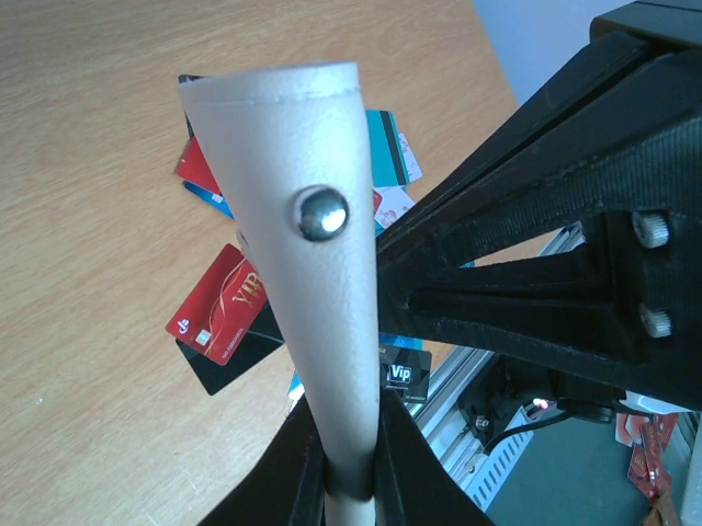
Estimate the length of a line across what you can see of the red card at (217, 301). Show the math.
Real span ≈ 5.4 cm
Endpoints: (196, 286), (250, 324)
Span in pixels = √((250 − 196)² + (324 − 286)²) = 66 px
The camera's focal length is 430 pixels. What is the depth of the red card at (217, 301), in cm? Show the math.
Depth = focal length × real span ÷ span in pixels = 430 × 5.4 ÷ 66 = 35.2 cm
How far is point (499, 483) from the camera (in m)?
0.485
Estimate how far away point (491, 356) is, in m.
0.511
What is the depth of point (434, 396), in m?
0.459
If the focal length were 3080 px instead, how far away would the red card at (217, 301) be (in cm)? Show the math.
Depth = focal length × real span ÷ span in pixels = 3080 × 5.4 ÷ 66 = 252.0 cm
